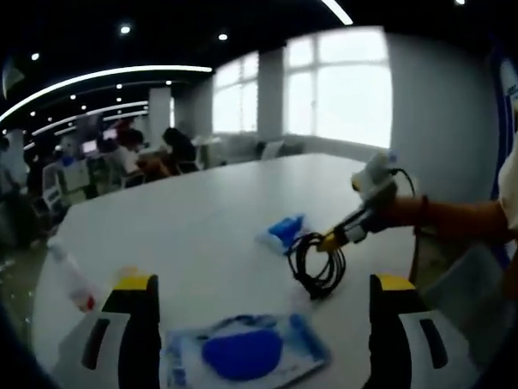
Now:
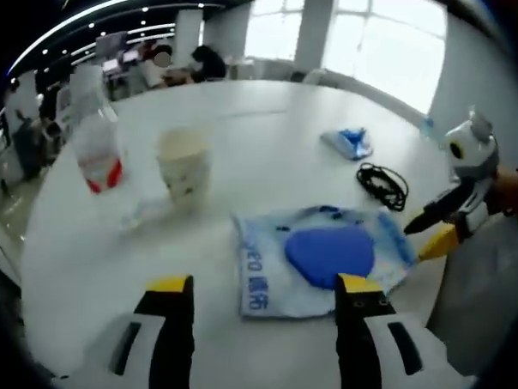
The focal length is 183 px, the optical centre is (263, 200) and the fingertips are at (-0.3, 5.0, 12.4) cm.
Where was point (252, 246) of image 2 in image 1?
[177, 350]
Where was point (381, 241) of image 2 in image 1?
[290, 339]
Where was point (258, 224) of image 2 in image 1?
[183, 336]
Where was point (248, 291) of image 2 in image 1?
[173, 376]
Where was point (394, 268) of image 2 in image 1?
[300, 362]
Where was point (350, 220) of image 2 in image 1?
[262, 324]
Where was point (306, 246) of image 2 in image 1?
[218, 350]
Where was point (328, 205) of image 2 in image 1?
[244, 315]
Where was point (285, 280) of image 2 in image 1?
[199, 372]
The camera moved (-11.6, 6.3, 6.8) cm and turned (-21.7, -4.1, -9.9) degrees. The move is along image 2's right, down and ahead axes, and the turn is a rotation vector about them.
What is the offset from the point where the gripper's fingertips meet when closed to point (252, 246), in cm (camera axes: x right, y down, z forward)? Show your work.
Match in image 1: (177, 350)
Lens distortion: too large to triangulate
Depth by eye ≈ 15.5 cm
Right of the camera = (x - centre x) * depth / focal length = (252 - 263) * 15.5 / 183 = -0.9 cm
Down from the camera = (y - centre y) * depth / focal length = (246 - 200) * 15.5 / 183 = 3.9 cm
From the fingertips = (right, down, depth) - fingertips = (-0.9, 3.9, 15.5) - (-0.3, 5.0, 12.4) = (-0.6, -1.1, 3.1) cm
Between the fingers? no
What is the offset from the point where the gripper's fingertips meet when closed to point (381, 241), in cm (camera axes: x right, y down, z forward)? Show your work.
Match in image 1: (290, 339)
Lens distortion: too large to triangulate
Depth by eye ≈ 18.8 cm
Right of the camera ≈ 14.6 cm
Down from the camera ≈ 5.1 cm
From the fingertips = (right, down, depth) - fingertips = (14.6, 5.1, 18.8) - (-0.3, 5.0, 12.4) = (14.9, 0.1, 6.4) cm
Between the fingers? no
